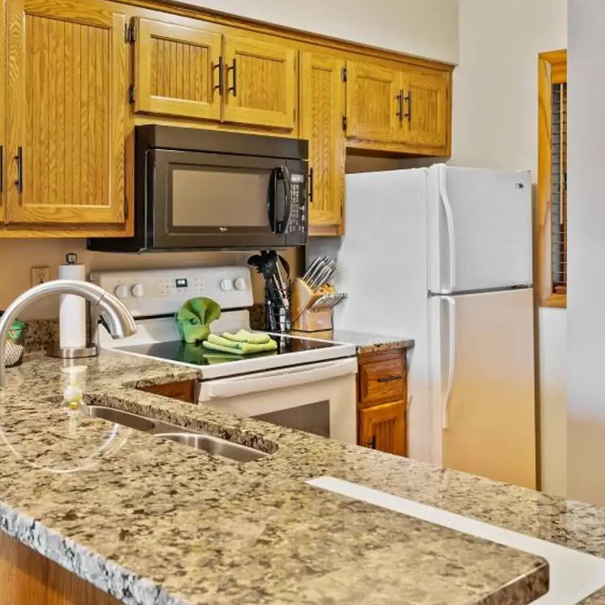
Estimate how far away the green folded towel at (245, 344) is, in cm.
296.9
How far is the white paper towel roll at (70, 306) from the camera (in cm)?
276.8
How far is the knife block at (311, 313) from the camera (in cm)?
352.3
